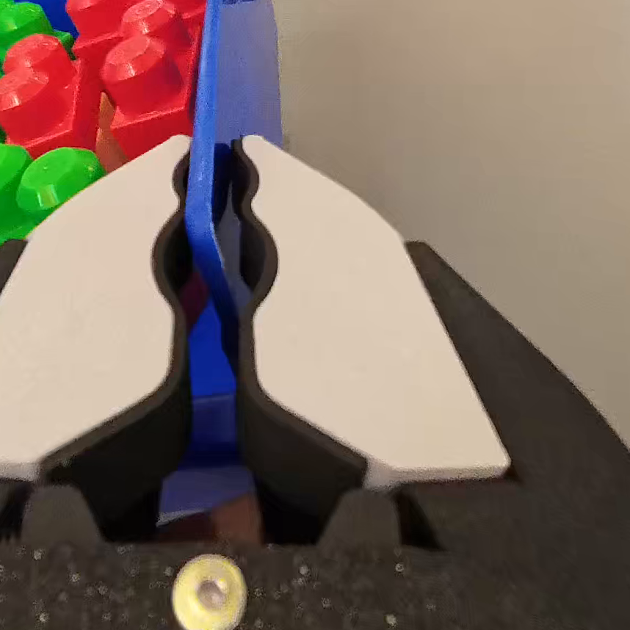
For this image, is the spot at (204,584) less than 2.6 centimeters away from the camera? True or false?
False
For this image, is the spot at (427,487) less than 4 centimeters away from the camera? True or false?
False
For this image, is the spot at (103,388) less than 3 centimeters away from the camera? True or false?
False
For this image, is the spot at (596,419) less than 5 centimeters away from the camera? True or false?
False
For this image, is the spot at (455,376) less than 19 centimeters away from the camera? True or false?
True
For this image, is the spot at (269,462) less than 5 centimeters away from the camera? True or false?
False
